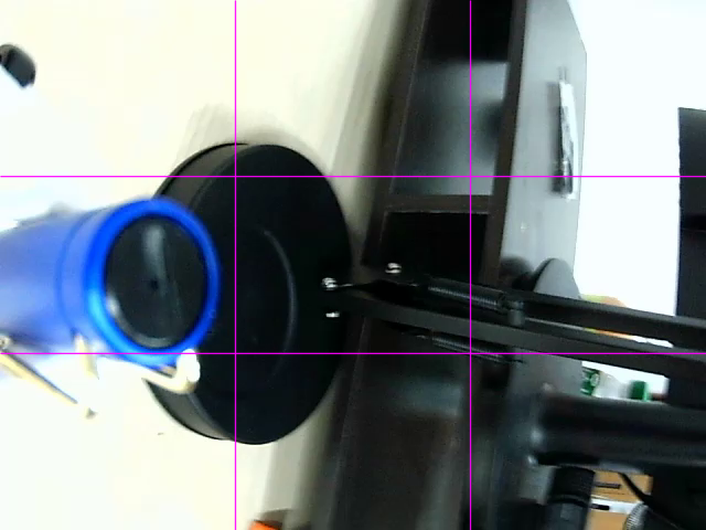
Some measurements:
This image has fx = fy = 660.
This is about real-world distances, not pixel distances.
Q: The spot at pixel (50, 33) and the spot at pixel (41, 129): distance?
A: 3.3 cm
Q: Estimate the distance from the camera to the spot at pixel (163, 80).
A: 21.3 cm
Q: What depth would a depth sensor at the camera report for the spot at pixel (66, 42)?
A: 17.6 cm
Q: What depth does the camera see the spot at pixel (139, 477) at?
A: 21.5 cm
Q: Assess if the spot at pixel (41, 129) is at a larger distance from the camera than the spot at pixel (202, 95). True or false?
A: False
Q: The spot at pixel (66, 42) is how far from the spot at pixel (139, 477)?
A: 15.4 cm
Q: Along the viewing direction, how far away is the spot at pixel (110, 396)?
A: 20.0 cm
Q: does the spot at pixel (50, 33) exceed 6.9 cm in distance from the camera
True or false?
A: True
